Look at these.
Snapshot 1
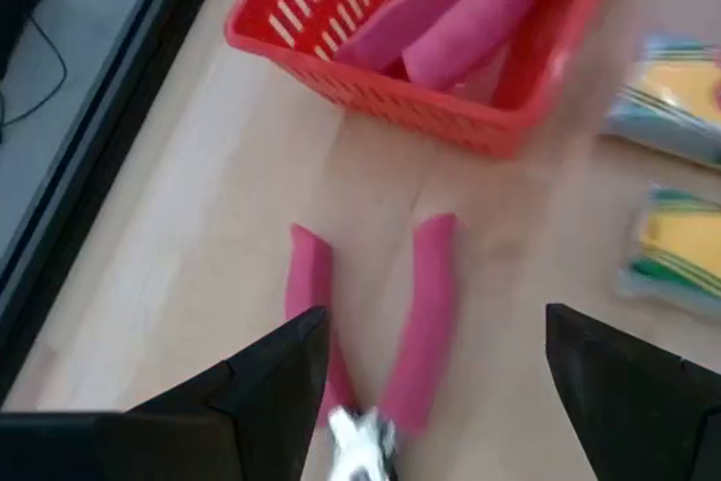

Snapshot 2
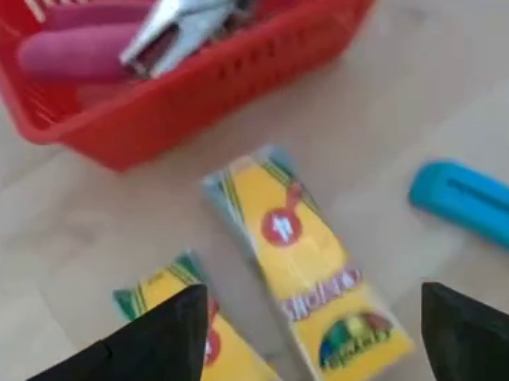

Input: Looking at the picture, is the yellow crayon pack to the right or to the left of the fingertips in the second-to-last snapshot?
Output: right
